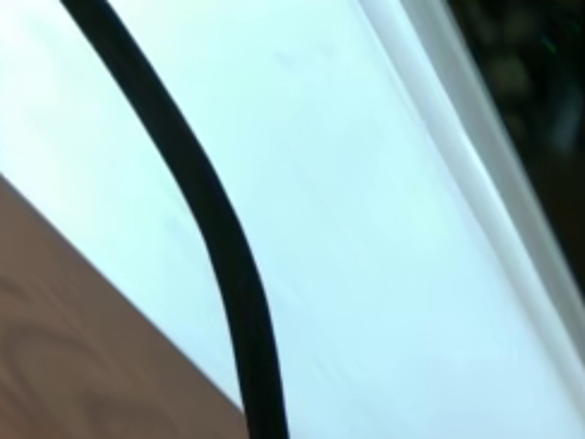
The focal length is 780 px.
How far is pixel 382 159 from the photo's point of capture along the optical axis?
1.698ft

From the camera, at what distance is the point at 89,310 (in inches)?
27.19

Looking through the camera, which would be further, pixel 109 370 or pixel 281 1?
pixel 109 370

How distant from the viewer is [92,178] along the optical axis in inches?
24.05

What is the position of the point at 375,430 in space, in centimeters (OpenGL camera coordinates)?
(8.6, -22.0, -80.8)

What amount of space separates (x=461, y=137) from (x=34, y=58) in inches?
11.33

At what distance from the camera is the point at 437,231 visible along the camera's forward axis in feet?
1.822

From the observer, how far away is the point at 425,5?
0.453 meters

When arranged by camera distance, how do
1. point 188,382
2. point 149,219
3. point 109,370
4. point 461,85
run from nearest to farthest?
1. point 461,85
2. point 149,219
3. point 109,370
4. point 188,382

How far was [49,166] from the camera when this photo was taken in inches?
24.06

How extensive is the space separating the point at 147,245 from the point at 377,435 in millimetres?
334

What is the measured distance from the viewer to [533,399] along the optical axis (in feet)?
2.266

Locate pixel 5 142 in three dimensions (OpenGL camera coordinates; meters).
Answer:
(-0.223, 0.060, -0.604)

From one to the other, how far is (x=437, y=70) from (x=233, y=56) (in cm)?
12.4

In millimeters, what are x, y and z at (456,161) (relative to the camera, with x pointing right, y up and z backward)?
(106, 37, -507)

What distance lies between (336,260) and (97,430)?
0.869 feet

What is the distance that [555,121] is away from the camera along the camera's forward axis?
24.38 inches

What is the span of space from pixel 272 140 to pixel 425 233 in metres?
0.130

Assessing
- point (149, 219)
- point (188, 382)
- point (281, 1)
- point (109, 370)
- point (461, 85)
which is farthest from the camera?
point (188, 382)

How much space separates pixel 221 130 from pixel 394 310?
21.8 cm

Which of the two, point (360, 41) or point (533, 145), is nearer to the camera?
point (360, 41)

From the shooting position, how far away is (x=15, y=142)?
601mm

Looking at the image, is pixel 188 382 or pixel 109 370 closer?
pixel 109 370
